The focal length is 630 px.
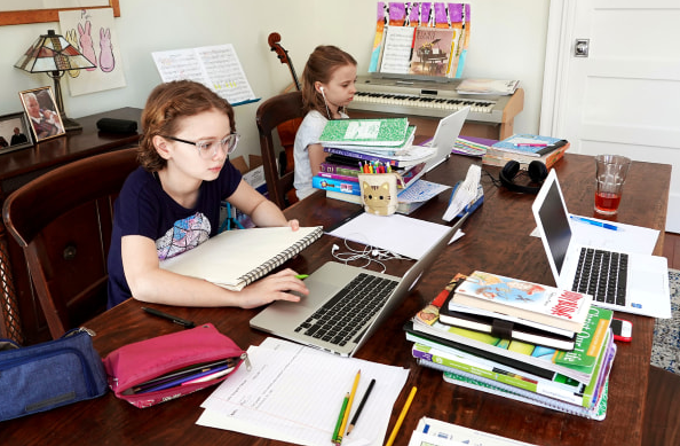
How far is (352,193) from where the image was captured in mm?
1838

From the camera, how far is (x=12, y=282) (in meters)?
1.90

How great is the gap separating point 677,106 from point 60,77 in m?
3.04

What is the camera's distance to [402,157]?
179cm

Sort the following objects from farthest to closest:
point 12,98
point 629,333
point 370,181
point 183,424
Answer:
point 12,98
point 370,181
point 629,333
point 183,424

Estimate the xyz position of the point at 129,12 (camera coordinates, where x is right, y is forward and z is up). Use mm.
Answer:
(-941, 2750, 944)

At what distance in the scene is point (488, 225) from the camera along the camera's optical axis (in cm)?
169

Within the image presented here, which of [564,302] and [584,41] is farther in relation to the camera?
[584,41]

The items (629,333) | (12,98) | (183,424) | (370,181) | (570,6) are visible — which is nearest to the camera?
(183,424)

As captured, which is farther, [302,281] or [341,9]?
[341,9]

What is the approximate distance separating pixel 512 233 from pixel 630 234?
0.97ft

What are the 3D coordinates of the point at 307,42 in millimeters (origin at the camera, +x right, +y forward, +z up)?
(-213, 4049, 1168)

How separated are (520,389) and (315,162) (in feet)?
4.56

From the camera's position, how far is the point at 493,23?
3662 millimetres

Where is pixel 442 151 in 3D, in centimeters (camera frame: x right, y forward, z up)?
(34, 212, 24)

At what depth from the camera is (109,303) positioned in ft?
5.02

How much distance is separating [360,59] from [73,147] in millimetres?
2347

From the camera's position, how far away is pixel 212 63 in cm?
301

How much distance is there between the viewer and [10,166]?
1.87 metres

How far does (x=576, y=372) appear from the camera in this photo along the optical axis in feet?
3.04

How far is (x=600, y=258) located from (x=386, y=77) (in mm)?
2602

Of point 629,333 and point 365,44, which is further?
point 365,44

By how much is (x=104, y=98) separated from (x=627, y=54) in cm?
271
